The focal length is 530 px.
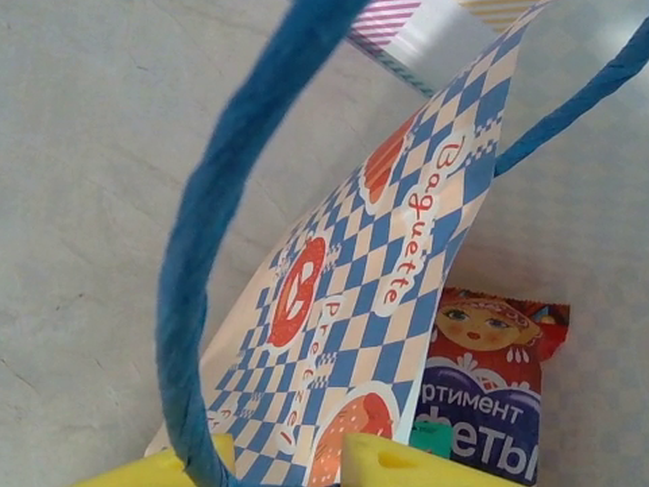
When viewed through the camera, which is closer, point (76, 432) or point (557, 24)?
point (557, 24)

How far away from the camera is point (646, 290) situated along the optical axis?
296 millimetres

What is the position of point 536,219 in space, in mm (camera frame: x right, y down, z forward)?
(112, -13, 290)

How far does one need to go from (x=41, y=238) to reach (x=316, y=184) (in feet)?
0.704

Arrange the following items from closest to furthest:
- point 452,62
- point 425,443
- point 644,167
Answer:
point 644,167 < point 425,443 < point 452,62

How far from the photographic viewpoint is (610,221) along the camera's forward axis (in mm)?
270

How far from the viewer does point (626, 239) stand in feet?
0.907

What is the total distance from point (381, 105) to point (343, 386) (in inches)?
15.85

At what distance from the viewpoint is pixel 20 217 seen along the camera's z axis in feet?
1.081

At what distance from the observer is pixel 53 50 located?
1.242 ft

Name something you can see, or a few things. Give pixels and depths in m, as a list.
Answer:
- purple snack [487, 389]: 0.274 m

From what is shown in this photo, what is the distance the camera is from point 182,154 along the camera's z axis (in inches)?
15.64

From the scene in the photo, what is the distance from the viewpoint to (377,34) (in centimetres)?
53.0

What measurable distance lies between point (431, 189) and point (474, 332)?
0.165 metres

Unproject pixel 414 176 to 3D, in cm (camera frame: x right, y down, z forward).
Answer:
(2.7, -2.0, 16.4)

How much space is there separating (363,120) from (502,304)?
0.749ft

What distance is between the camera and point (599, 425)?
0.305 metres

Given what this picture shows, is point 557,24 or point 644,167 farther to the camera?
point 644,167
